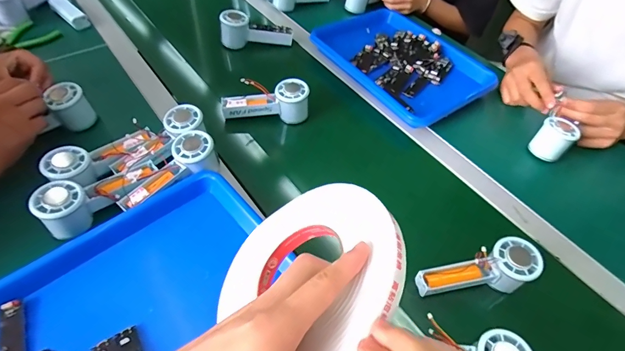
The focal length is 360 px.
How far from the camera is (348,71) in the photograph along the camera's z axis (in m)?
0.72

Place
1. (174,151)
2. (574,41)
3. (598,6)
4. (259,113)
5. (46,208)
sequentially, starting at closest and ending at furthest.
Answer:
(46,208) < (174,151) < (259,113) < (598,6) < (574,41)

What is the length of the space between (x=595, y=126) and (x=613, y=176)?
0.12 metres

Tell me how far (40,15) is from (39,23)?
0.056ft

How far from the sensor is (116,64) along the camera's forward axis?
740mm

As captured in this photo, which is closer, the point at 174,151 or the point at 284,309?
the point at 284,309

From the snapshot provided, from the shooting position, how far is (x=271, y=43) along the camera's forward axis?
31.12 inches

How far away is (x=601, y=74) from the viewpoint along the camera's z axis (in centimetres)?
79.3

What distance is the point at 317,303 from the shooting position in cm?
20.7

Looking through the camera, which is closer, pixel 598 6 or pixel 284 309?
pixel 284 309

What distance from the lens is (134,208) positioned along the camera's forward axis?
47.3cm

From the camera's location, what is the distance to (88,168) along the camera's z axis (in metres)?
0.50

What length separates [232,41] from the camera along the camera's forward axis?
0.77 m

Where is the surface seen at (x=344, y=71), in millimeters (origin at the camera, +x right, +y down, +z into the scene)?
(64, -208, 720)

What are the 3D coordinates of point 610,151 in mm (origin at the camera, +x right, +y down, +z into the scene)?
(557, -45, 672)

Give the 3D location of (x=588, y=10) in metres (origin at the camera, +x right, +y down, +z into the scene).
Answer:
(0.561, -0.336, 0.733)

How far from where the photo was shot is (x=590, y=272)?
0.50 meters

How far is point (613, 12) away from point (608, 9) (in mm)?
11

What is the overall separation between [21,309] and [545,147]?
0.79 meters

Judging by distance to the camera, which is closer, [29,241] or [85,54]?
[29,241]

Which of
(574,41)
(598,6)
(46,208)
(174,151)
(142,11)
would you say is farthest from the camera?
(142,11)

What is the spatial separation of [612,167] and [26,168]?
973 mm

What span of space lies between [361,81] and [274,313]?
0.58 metres
